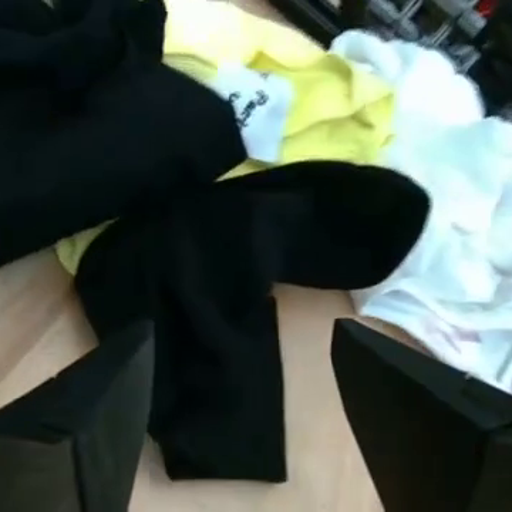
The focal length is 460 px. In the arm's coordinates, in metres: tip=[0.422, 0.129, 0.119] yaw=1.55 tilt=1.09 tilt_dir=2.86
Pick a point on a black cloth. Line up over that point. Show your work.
Black cloth: pixel (19, 130)
Spot straight below the gripper: (97, 457)
Gap right in the image ≈ -0.066 m
Gap up in the image ≈ 0.105 m
Image right, in the arm's axes = (cos(yaw), sin(yaw)) = (cos(1.55), sin(1.55)) = (0.021, 1.000)
Image up, in the arm's axes = (-sin(yaw), cos(yaw)) = (-1.000, 0.021)
Move = gap right · image right + gap up · image up = -0.066 · (0.021, 1.000) + 0.105 · (-1.000, 0.021) = (-0.106, -0.064) m
New position = tip + move = (0.422, 0.129) + (-0.106, -0.064) = (0.316, 0.065) m
Distance to move = √((-0.106)² + (-0.064)²) = 0.124 m
Lined up before moving (within 0.02 m)? 0.124 ≥ 0.02, so no
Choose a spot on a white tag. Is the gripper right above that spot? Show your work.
White tag: pixel (256, 91)
Spot straight below the gripper: (97, 457)
Gap right in the image ≈ 0.038 m
Gap up in the image ≈ 0.168 m
Image right, in the arm's axes = (cos(yaw), sin(yaw)) = (cos(1.55), sin(1.55)) = (0.021, 1.000)
Image up, in the arm's axes = (-sin(yaw), cos(yaw)) = (-1.000, 0.021)
Move = gap right · image right + gap up · image up = 0.038 · (0.021, 1.000) + 0.168 · (-1.000, 0.021) = (-0.167, 0.042) m
New position = tip + move = (0.422, 0.129) + (-0.167, 0.042) = (0.255, 0.171) m
Distance to move = √((-0.167)² + 0.042²) = 0.172 m
Lined up (within 0.02 m)? 0.172 ≥ 0.02, so no
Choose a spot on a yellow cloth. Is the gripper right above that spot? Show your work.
Yellow cloth: pixel (339, 120)
Spot straight below the gripper: (97, 457)
Gap right in the image ≈ 0.090 m
Gap up in the image ≈ 0.171 m
Image right, in the arm's axes = (cos(yaw), sin(yaw)) = (cos(1.55), sin(1.55)) = (0.021, 1.000)
Image up, in the arm's axes = (-sin(yaw), cos(yaw)) = (-1.000, 0.021)
Move = gap right · image right + gap up · image up = 0.090 · (0.021, 1.000) + 0.171 · (-1.000, 0.021) = (-0.169, 0.094) m
New position = tip + move = (0.422, 0.129) + (-0.169, 0.094) = (0.253, 0.223) m
Distance to move = √((-0.169)² + 0.094²) = 0.193 m
Lined up (within 0.02 m)? 0.193 ≥ 0.02, so no
